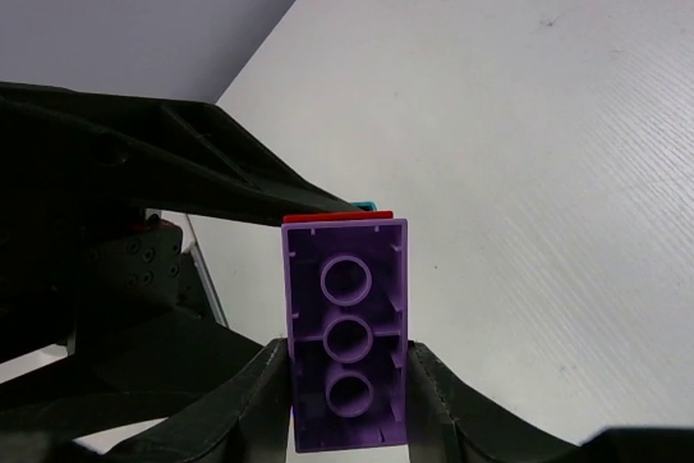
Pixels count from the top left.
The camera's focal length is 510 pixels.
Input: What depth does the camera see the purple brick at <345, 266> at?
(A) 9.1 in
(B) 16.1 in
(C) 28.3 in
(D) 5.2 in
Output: D
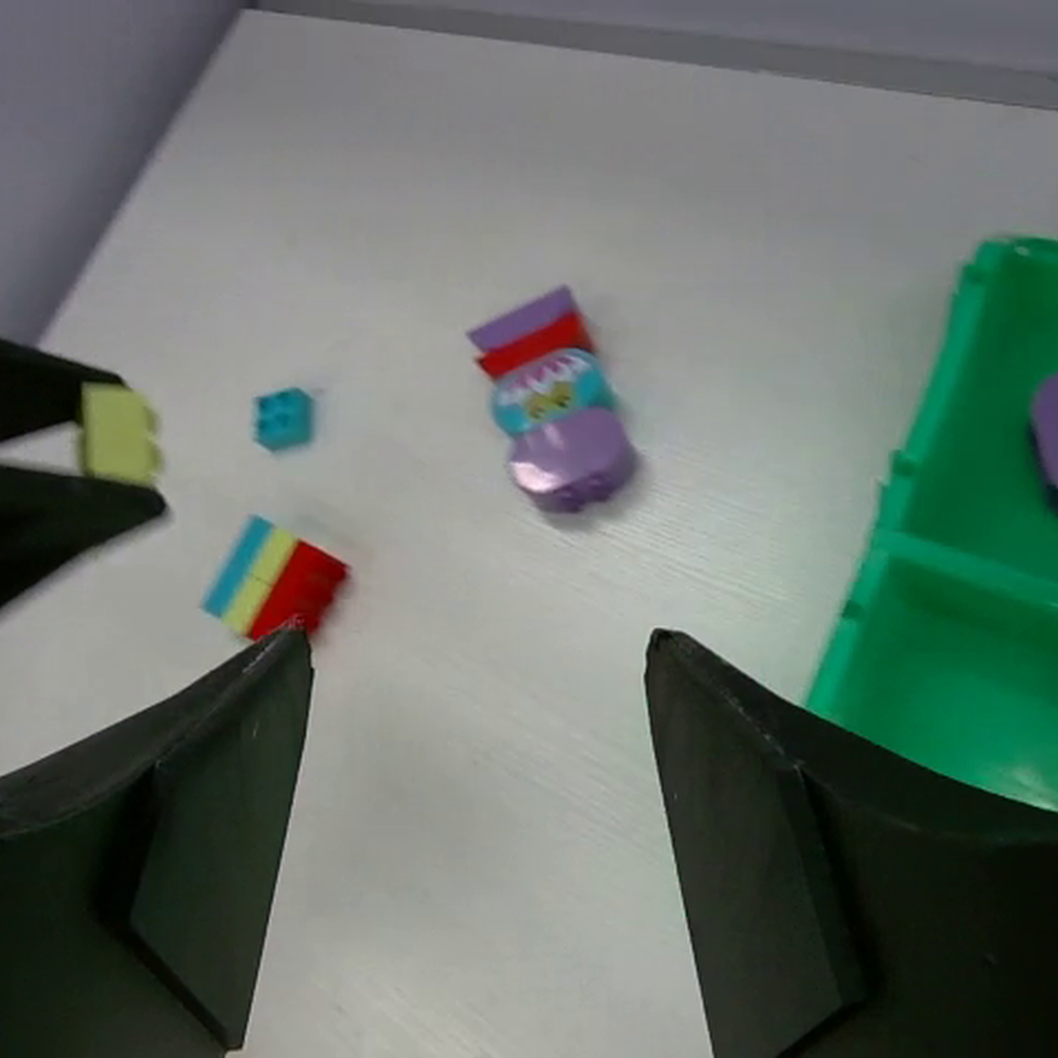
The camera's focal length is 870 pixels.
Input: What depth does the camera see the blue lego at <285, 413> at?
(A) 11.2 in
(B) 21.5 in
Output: B
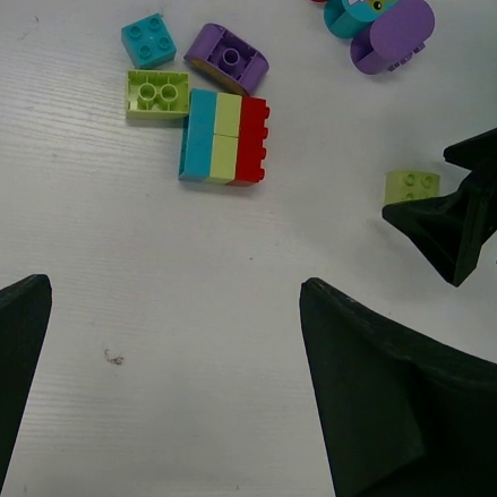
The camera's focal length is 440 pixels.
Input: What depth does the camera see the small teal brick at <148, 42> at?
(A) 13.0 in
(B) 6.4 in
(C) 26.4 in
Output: A
